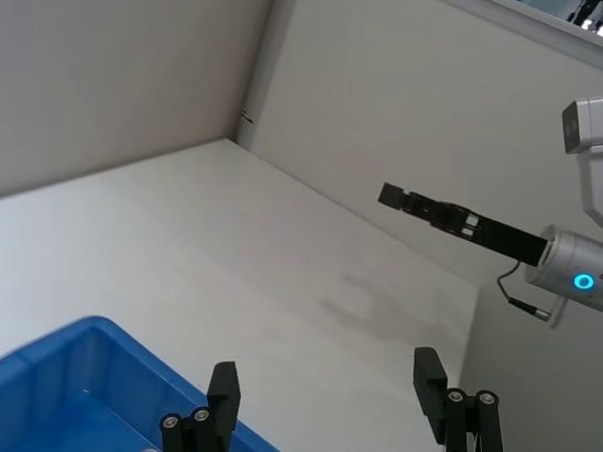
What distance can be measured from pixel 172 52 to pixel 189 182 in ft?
0.567

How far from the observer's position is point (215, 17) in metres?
0.590

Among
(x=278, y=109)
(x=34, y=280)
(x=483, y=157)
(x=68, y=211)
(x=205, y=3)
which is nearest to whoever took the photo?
(x=34, y=280)

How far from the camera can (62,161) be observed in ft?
1.648

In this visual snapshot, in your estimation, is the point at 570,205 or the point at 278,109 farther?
the point at 278,109

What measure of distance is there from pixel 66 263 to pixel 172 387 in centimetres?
21.7

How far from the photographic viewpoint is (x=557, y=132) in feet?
1.833

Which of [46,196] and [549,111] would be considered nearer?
[46,196]

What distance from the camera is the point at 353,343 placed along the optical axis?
0.462m

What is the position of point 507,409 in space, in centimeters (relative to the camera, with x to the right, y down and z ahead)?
(34.4, 30.6, 71.1)

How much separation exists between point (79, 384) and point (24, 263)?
0.155 metres

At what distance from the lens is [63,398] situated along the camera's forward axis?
0.297 meters

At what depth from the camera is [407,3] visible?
0.589 m

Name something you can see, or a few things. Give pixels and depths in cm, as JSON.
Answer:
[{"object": "white tabletop", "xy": [288, 273], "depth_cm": 52.7}]

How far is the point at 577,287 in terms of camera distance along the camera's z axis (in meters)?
0.341

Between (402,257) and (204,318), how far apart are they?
34.6 cm

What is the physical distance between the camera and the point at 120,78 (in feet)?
1.669

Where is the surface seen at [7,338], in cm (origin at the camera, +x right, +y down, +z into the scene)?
(-22.4, 8.5, 33.3)
